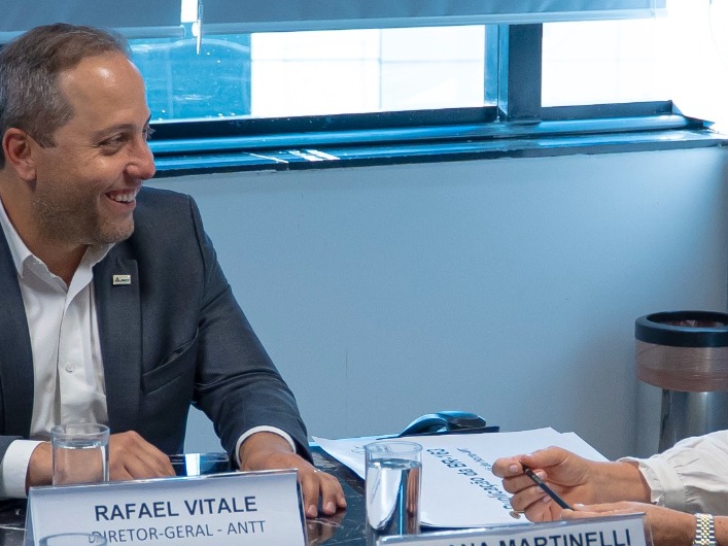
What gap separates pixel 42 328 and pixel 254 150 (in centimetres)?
187

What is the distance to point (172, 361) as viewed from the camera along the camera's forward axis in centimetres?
274

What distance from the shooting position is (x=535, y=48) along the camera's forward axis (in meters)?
4.79

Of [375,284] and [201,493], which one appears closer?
[201,493]

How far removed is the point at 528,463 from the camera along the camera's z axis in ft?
7.31

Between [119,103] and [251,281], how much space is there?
1.67 meters

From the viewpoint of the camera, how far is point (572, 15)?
15.4ft

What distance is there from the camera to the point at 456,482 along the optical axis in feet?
7.59

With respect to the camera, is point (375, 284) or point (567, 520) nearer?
point (567, 520)

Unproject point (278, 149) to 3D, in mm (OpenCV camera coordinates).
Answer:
(-222, -321, 4517)

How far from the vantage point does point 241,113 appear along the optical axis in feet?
15.1

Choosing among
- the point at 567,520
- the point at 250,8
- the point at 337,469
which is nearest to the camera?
the point at 567,520

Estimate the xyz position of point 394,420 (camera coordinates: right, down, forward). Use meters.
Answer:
(0.08, 0.39, 4.54)

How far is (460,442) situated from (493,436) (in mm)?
56

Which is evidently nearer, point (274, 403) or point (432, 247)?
point (274, 403)

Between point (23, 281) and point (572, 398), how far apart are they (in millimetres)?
2351

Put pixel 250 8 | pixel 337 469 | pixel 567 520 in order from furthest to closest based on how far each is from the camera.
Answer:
1. pixel 250 8
2. pixel 337 469
3. pixel 567 520

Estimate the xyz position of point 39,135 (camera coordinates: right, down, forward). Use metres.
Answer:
(-0.50, -0.21, 2.69)

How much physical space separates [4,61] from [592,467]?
1.15 m

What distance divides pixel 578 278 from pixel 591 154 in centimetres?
34

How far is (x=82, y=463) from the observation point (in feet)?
6.68

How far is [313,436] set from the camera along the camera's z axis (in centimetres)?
443

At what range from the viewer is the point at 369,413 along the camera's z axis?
4.52 m
